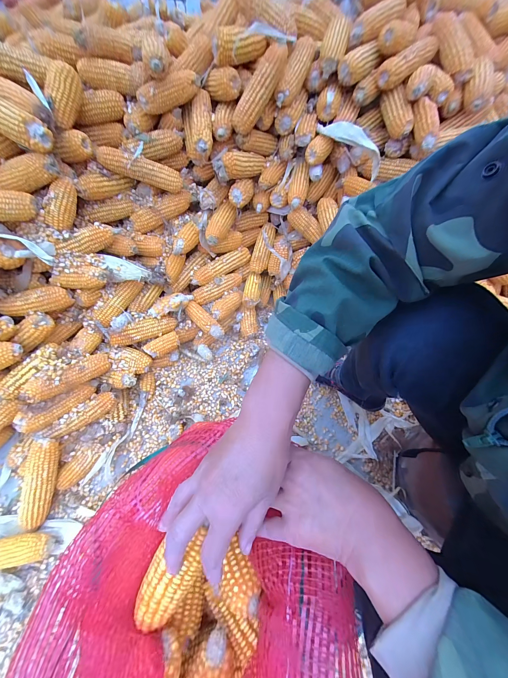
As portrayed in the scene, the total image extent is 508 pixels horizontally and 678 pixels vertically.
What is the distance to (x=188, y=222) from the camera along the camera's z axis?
0.623 m

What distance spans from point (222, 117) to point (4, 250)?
461mm

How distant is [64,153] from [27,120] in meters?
0.074

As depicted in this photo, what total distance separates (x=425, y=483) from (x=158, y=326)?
63.7 centimetres

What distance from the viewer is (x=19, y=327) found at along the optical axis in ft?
1.502

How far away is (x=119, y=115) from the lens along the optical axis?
47.8cm

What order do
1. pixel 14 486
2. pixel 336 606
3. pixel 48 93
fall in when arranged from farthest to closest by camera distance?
pixel 14 486
pixel 48 93
pixel 336 606

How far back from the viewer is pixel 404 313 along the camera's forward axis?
0.241 m

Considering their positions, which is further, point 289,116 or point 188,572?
point 289,116

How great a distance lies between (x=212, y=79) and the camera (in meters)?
0.456

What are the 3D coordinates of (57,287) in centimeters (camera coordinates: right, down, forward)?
(-37.8, -9.9, 48.1)

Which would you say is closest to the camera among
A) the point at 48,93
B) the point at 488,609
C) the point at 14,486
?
the point at 488,609

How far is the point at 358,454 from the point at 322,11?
2.655ft

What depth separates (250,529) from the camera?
234 millimetres

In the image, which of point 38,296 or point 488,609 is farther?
point 38,296

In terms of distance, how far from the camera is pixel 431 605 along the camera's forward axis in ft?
0.517

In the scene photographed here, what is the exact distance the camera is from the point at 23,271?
1.517ft

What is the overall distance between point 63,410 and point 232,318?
427mm

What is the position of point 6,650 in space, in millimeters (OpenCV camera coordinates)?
(-417, 523, 421)

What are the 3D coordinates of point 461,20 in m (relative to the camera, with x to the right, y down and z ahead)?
(0.316, -0.485, 0.381)

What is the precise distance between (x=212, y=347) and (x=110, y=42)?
0.598 metres

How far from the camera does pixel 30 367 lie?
1.521 ft

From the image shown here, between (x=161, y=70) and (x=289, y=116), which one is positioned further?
(x=289, y=116)
